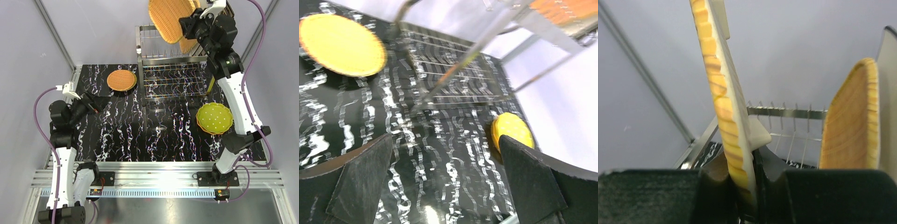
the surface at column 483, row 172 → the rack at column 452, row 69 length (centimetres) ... 36.2
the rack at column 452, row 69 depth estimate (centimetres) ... 36.0
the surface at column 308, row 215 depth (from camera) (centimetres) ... 6.1
